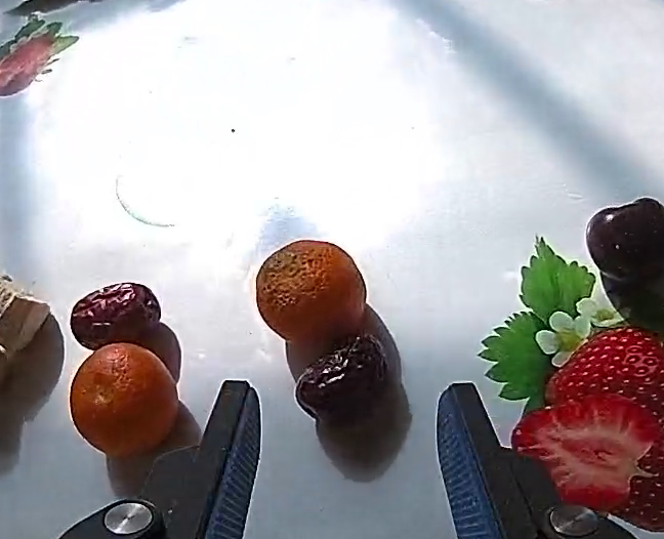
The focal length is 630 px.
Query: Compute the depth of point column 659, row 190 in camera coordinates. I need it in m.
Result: 0.193m
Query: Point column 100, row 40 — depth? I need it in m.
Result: 0.329m
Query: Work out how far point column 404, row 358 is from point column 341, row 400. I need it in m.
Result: 0.027m
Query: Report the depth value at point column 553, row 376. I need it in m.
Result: 0.168m
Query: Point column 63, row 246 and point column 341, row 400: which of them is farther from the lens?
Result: point column 63, row 246
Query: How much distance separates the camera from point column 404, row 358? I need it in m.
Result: 0.182m
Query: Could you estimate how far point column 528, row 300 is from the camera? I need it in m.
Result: 0.182m
